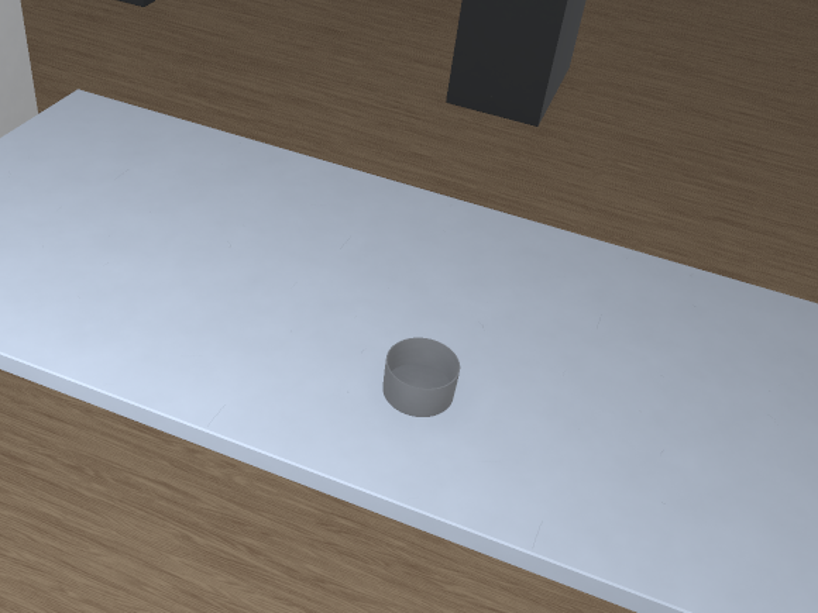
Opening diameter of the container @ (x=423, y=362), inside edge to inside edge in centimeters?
8.2
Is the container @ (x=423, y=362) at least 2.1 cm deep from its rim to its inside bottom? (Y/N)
Y.
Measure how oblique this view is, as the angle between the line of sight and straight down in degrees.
50
